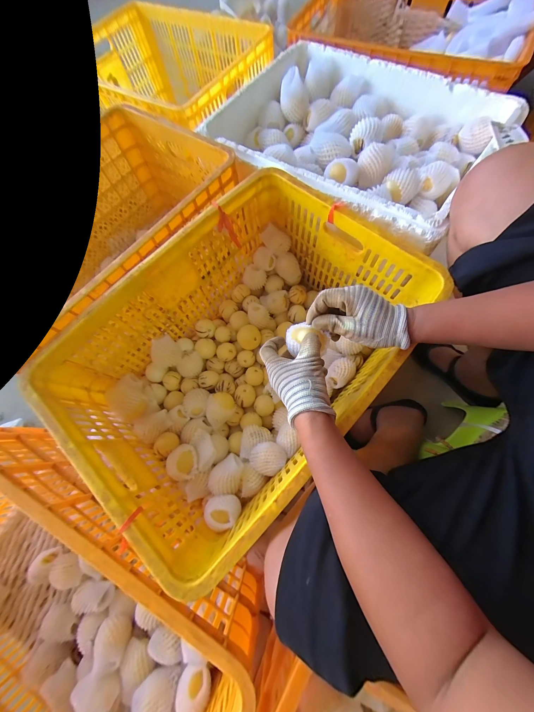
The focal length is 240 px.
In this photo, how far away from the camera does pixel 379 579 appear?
0.20 meters

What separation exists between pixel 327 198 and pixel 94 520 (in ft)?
2.19

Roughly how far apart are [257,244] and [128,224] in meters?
0.47

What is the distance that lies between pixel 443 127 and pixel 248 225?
1.720 ft

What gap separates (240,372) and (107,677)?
58.9cm

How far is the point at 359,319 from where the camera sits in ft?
1.01

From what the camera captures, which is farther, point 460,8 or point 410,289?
point 460,8

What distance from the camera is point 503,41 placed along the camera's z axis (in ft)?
2.00

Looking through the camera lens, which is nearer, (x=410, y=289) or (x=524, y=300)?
(x=524, y=300)

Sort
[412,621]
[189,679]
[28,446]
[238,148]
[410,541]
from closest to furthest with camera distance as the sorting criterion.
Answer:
[412,621]
[410,541]
[189,679]
[28,446]
[238,148]

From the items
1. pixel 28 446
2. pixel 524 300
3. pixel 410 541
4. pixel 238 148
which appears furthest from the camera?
pixel 238 148

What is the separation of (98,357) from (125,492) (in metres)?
0.26

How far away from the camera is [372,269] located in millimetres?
479

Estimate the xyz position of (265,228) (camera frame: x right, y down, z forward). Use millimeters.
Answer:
(-3, -300, 572)

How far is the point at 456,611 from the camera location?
18.3 cm

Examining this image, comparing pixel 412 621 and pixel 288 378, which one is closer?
pixel 412 621

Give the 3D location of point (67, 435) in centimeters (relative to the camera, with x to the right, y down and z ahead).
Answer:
(-28.7, 11.4, 35.0)

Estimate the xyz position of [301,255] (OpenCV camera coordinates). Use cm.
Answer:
(8.5, -25.0, 60.1)

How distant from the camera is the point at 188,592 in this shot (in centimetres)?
28.1

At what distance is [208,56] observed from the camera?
2.613ft

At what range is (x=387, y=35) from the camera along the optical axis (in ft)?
2.61

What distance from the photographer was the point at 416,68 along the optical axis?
561 millimetres

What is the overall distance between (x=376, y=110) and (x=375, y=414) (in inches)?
29.77
